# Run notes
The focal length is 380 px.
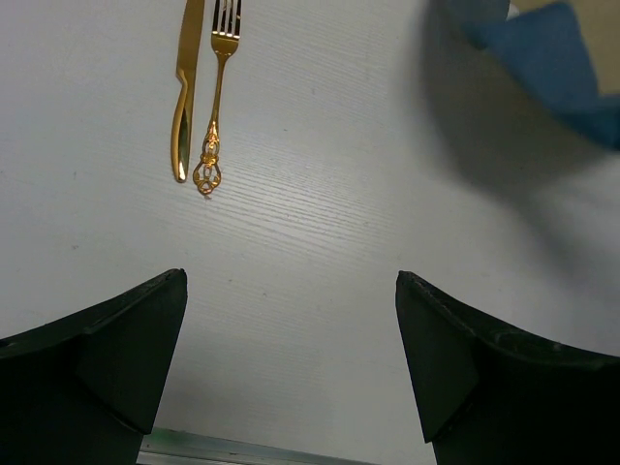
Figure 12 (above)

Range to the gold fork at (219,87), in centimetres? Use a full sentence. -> Measured from the camera, the gold fork at (219,87) is 36.5 centimeters away.
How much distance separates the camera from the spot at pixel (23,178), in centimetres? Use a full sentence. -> The distance from the camera to the spot at pixel (23,178) is 32.2 centimeters.
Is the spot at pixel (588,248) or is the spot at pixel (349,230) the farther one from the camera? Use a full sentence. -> Ranking the spot at pixel (588,248) and the spot at pixel (349,230) by depth, the farther comes out as the spot at pixel (588,248).
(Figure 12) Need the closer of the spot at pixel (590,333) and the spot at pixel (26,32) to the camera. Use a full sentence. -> From the camera's viewpoint, the closer of the spot at pixel (590,333) and the spot at pixel (26,32) is the spot at pixel (26,32).
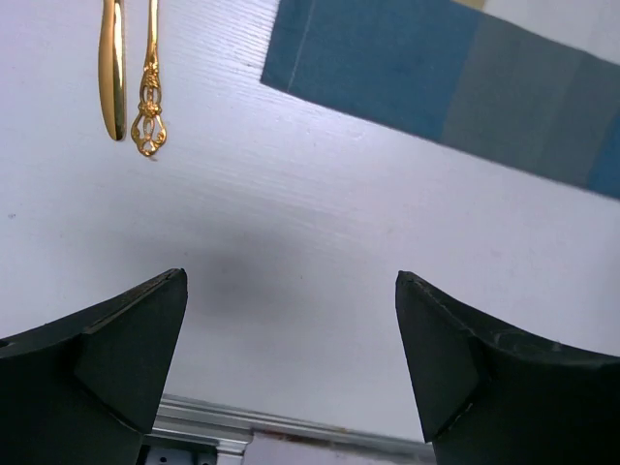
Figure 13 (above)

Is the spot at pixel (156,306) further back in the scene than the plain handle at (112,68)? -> no
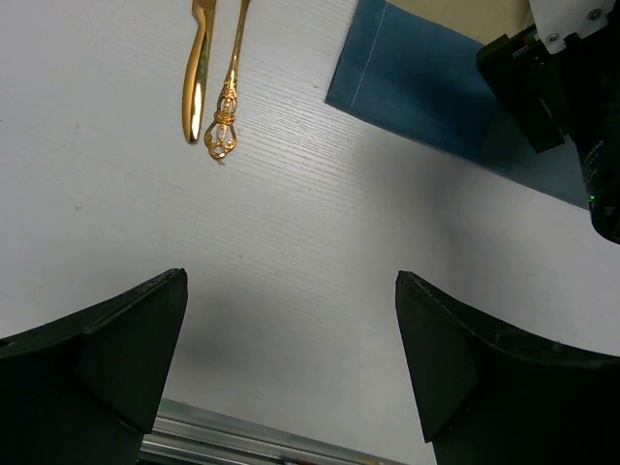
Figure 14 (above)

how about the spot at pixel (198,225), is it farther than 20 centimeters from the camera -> yes
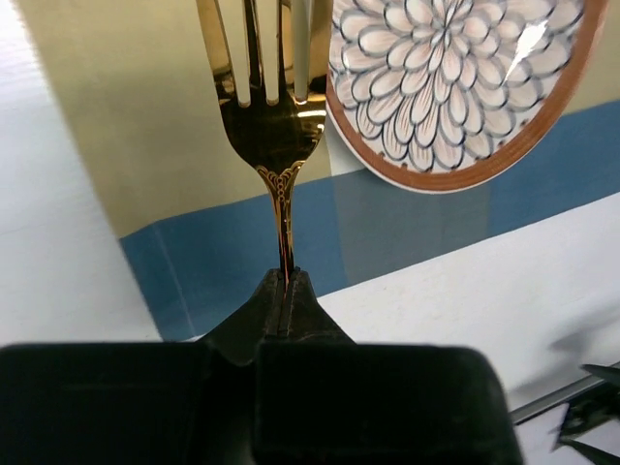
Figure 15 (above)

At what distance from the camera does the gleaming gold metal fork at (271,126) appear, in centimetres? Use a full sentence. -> Measured from the camera, the gleaming gold metal fork at (271,126) is 11.1 centimeters away.
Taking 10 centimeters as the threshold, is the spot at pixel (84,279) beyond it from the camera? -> yes
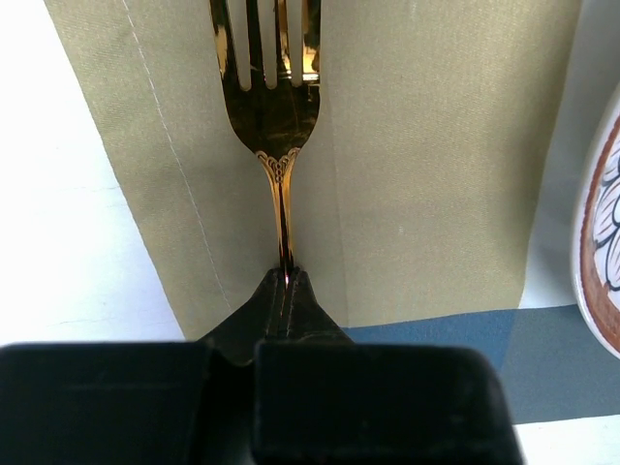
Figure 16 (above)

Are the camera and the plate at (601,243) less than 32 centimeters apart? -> yes
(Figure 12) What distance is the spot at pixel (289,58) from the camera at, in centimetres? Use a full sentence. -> The spot at pixel (289,58) appears at a camera distance of 38.4 centimeters.
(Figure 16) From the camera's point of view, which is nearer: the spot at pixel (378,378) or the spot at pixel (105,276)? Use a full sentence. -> Comparing the spot at pixel (378,378) with the spot at pixel (105,276), the nearer to the camera is the spot at pixel (378,378).
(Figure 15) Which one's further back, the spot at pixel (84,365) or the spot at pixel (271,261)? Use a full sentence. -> Depth comparison of the spot at pixel (84,365) and the spot at pixel (271,261): the farther is the spot at pixel (271,261).
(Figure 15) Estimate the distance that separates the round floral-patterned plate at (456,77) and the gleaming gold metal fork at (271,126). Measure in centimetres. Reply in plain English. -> Straight-line distance, the round floral-patterned plate at (456,77) to the gleaming gold metal fork at (271,126): 20.4 centimeters.
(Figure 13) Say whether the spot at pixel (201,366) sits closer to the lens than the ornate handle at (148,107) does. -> no
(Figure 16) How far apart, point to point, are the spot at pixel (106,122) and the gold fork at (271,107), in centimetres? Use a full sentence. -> The Euclidean distance from the spot at pixel (106,122) to the gold fork at (271,107) measures 5.4 centimeters.
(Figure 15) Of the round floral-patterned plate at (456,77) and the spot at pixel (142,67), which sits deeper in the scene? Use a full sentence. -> Given the round floral-patterned plate at (456,77) and the spot at pixel (142,67), the farther one from the lens is the round floral-patterned plate at (456,77).
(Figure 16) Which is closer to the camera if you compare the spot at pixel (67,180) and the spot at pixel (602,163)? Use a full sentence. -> Between the spot at pixel (67,180) and the spot at pixel (602,163), the lens is nearest to the spot at pixel (602,163).
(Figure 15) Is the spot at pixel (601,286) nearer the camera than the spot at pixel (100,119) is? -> no
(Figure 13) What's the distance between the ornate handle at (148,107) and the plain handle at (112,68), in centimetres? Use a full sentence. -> The plain handle at (112,68) lies at a distance from the ornate handle at (148,107) of about 3.6 centimeters.
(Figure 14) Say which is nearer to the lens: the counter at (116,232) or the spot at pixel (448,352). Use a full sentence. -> Of the two, the counter at (116,232) and the spot at pixel (448,352), the one nearest the camera is the spot at pixel (448,352).
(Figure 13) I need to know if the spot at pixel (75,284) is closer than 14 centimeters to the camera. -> no
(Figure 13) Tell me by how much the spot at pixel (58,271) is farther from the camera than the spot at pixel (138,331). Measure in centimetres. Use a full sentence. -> Subtracting the depth of the spot at pixel (138,331) from that of the spot at pixel (58,271) gives 20.2 centimeters.
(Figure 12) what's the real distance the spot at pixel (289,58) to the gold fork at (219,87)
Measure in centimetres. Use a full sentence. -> Between the spot at pixel (289,58) and the gold fork at (219,87), the distance is 7.8 centimeters.
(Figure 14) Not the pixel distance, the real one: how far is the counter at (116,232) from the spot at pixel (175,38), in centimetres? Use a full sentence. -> Going straight from the counter at (116,232) to the spot at pixel (175,38) covers 16.4 centimeters.
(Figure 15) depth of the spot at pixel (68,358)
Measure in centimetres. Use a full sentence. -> Looking through the camera, the spot at pixel (68,358) is about 3.4 centimeters away.
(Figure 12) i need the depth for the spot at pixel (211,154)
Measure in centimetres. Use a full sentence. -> Measured from the camera, the spot at pixel (211,154) is 35.7 centimeters away.
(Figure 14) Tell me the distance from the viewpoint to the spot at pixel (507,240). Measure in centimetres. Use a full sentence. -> Looking through the camera, the spot at pixel (507,240) is about 34.9 centimeters away.
